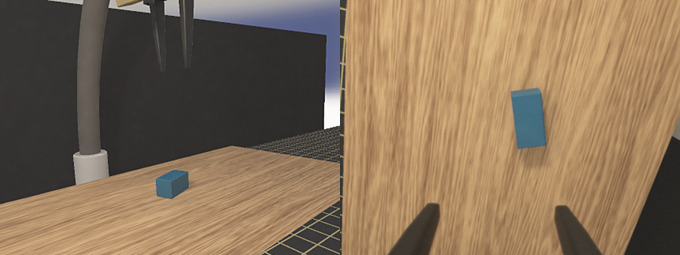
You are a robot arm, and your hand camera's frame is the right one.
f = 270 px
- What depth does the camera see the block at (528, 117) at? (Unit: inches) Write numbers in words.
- eleven inches
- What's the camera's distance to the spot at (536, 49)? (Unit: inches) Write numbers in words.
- twelve inches
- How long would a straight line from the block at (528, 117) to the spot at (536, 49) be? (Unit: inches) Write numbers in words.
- three inches
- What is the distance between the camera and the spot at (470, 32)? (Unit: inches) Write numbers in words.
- eleven inches
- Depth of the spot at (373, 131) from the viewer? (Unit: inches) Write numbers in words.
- thirteen inches
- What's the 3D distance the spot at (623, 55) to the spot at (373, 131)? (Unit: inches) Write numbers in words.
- twelve inches
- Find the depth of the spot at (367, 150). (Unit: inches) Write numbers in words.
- thirteen inches
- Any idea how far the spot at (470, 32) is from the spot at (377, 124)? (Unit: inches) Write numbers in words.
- six inches
